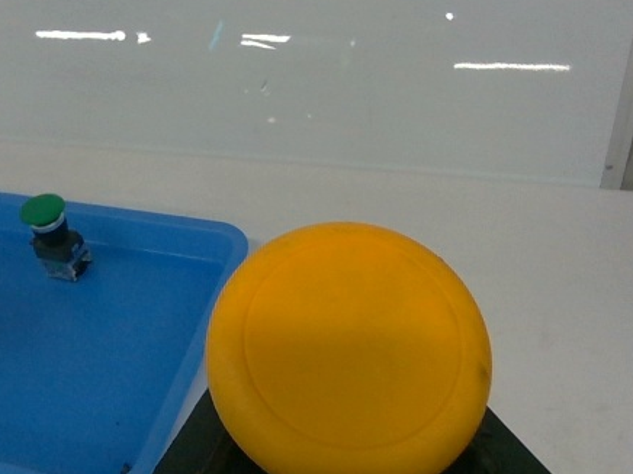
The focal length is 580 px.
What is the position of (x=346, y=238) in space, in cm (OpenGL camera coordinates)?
(0.4, 0.0, -8.2)

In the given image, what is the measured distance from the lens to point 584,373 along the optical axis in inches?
17.23

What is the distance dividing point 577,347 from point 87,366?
1.241 ft

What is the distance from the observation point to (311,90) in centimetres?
62.0

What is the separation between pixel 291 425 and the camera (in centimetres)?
6.8

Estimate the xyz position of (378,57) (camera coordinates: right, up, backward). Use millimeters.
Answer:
(62, 183, -597)

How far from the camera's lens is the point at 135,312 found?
47.8cm

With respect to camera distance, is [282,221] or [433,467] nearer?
[433,467]

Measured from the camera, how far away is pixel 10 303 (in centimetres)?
49.0

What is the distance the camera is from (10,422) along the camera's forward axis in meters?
0.406

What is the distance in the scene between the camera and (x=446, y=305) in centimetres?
7.8

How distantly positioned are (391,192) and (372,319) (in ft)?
1.724

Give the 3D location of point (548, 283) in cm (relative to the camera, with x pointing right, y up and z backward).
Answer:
(19.5, -4.0, -50.2)

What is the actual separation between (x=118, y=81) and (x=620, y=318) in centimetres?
55.8

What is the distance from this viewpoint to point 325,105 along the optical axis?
623mm

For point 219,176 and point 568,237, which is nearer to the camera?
point 568,237

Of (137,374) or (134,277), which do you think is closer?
(137,374)

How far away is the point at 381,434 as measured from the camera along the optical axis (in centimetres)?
6.8

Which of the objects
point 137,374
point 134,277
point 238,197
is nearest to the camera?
point 137,374

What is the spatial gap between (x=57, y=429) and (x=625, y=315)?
0.444 m

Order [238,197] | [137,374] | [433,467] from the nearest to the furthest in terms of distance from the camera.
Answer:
[433,467]
[137,374]
[238,197]

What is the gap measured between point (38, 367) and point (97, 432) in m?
0.085
